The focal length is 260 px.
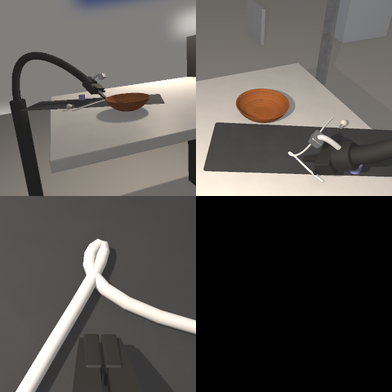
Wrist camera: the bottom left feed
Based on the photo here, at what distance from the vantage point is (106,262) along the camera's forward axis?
0.12 m

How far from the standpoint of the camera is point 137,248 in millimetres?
133

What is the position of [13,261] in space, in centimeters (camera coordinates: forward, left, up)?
(11.3, 3.7, 1.4)

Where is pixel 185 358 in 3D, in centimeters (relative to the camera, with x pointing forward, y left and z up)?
(11.4, -3.6, -2.7)

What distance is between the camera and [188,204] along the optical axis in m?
0.16

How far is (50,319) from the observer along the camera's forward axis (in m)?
0.11

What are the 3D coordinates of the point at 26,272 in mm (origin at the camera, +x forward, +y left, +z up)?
(112, 31, 9)

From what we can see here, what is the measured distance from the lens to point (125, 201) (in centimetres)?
14.6

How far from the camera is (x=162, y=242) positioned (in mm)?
139

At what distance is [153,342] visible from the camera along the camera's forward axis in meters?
0.11

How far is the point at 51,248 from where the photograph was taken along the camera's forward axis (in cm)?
12.0

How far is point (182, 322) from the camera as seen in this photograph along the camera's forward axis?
0.376 ft
